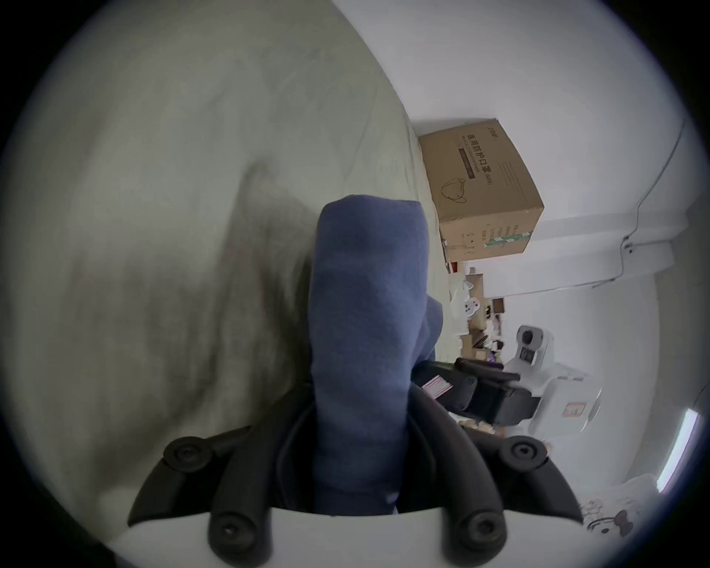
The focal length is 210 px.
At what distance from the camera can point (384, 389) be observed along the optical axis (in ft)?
0.229

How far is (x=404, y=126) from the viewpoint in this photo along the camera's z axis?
55.0 centimetres

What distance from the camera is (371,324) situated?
0.075m

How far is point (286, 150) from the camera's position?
3.94 inches

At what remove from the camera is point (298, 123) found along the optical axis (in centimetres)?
10.9

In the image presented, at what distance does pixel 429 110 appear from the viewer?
0.786 m

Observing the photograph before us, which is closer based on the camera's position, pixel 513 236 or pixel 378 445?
pixel 378 445

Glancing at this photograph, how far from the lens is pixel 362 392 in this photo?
0.227 feet

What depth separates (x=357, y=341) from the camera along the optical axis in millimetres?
74

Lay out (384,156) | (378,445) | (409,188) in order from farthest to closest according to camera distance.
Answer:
1. (409,188)
2. (384,156)
3. (378,445)

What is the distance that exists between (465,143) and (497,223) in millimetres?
460

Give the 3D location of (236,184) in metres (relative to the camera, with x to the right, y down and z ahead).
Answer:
(-0.050, -0.043, 0.074)

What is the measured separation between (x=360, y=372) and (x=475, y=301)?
1.034 metres

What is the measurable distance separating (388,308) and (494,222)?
94.4 cm

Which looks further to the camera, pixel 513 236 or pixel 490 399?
pixel 513 236

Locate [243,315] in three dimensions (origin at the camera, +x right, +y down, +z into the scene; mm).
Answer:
(-46, 13, 78)

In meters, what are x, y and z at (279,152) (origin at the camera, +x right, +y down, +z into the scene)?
(-0.041, -0.072, 0.095)

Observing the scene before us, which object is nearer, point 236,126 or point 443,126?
point 236,126

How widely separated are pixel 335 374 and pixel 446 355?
0.555m

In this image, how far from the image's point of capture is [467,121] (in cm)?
81.0

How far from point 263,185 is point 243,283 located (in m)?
0.047

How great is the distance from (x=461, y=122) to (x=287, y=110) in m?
1.226

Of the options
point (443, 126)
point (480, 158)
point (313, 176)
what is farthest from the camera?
point (443, 126)
